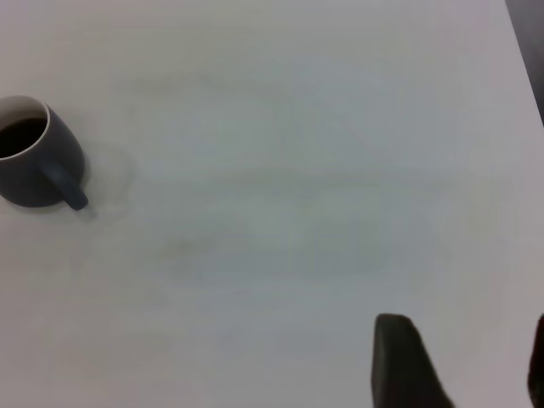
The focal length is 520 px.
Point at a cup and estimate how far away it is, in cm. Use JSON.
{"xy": [33, 170], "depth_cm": 48.2}
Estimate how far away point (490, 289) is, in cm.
49.3
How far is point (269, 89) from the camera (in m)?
0.615
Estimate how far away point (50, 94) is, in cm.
61.2
